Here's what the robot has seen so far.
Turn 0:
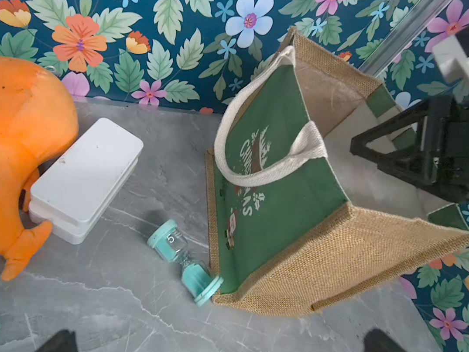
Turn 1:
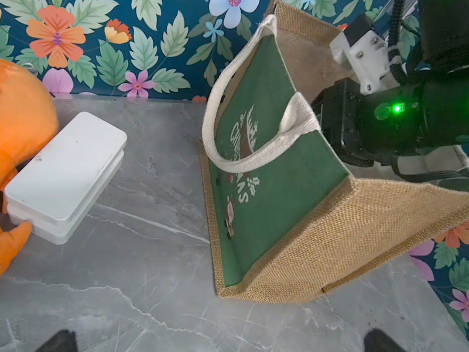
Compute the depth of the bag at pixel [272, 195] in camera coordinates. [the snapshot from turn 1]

Around 27.8 cm.

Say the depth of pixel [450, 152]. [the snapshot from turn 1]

I'd say 31.5 cm.

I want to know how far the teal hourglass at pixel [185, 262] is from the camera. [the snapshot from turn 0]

Roughly 37.0 cm from the viewpoint.

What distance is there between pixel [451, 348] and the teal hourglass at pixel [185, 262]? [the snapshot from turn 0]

60.3 cm or so.

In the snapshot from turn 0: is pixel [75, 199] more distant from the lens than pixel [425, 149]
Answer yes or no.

Yes.

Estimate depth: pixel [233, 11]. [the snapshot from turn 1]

46.7 cm or so.

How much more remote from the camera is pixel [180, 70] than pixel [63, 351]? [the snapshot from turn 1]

Something like 42.8 cm.

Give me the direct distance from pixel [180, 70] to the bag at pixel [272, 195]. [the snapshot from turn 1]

~32.8 cm

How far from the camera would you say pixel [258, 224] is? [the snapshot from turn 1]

I'd estimate 30.2 cm.

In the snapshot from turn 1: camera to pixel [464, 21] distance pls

Roughly 20.7 cm.

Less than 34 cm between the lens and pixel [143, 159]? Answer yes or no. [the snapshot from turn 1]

No.

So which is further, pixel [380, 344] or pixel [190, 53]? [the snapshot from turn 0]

I think pixel [190, 53].

